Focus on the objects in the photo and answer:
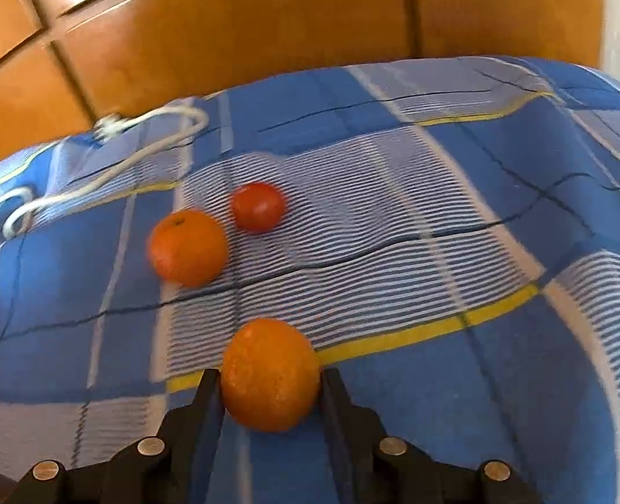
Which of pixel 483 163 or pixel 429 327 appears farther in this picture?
pixel 483 163

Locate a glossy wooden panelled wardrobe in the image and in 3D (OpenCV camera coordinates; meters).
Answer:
[221,14], at (-0.084, -0.252, 0.304)

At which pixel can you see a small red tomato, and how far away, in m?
(258, 207), 0.179 m

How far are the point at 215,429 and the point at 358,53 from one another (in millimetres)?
400

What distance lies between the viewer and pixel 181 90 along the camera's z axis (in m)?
0.352

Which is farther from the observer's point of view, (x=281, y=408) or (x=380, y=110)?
(x=380, y=110)

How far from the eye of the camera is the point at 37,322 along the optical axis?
16.8 centimetres

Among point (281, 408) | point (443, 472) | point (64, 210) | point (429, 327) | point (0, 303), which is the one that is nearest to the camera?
point (443, 472)

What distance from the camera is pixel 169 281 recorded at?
175 mm

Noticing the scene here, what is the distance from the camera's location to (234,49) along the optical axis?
335mm

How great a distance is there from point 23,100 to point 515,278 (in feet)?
1.628

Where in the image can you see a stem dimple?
(181, 219)

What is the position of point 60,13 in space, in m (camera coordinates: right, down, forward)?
(-0.255, -0.271, 0.247)

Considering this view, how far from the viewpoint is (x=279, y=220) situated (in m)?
0.186

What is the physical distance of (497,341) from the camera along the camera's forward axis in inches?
4.83

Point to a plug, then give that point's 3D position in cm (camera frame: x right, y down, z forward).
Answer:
(108, 127), at (-21.7, -14.4, 33.2)

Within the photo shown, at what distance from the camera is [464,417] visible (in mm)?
106

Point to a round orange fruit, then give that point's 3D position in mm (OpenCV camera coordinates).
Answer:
(270, 375), at (-12, 37, 102)

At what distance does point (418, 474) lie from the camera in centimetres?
6.5

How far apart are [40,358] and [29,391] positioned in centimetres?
2.1

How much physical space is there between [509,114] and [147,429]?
312 millimetres

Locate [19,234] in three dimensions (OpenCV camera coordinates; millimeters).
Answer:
(-239, -20, 224)
